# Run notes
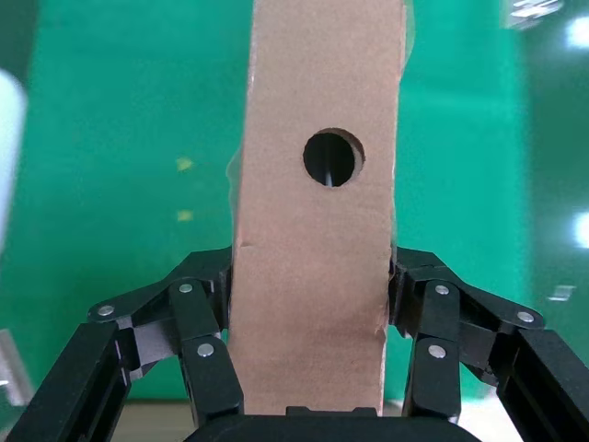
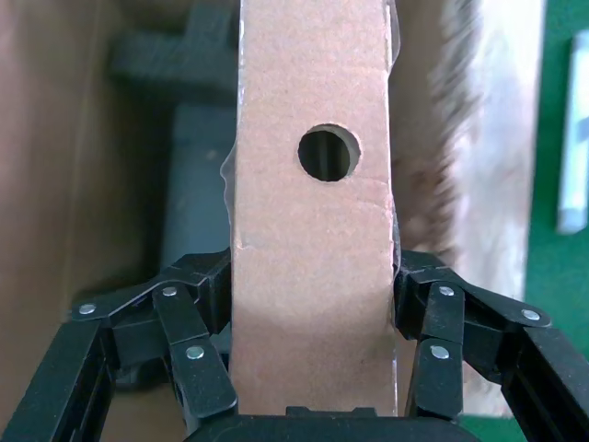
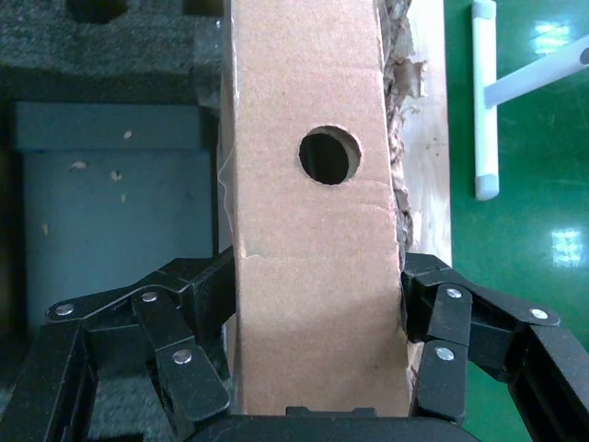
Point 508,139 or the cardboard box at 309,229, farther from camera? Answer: point 508,139
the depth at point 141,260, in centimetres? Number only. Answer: 36.9
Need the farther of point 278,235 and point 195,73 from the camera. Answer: point 195,73
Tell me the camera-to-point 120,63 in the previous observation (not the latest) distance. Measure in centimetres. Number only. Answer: 38.1
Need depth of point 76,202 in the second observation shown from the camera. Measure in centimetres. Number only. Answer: 36.8
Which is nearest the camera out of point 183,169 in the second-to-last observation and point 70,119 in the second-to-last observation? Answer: point 70,119 in the second-to-last observation
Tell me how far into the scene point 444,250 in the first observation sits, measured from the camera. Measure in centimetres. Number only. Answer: 47.5
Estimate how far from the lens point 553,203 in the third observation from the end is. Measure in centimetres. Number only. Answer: 51.5
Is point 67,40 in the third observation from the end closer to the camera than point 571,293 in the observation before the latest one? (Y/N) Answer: Y
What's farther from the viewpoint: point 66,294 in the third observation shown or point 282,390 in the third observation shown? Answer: point 66,294 in the third observation shown
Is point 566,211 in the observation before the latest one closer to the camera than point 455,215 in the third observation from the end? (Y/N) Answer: N
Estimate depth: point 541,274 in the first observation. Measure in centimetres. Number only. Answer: 50.1
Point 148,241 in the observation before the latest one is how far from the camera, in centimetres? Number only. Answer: 47.3
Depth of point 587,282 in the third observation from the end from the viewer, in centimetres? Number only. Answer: 50.6
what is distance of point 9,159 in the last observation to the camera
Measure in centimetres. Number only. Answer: 34.7
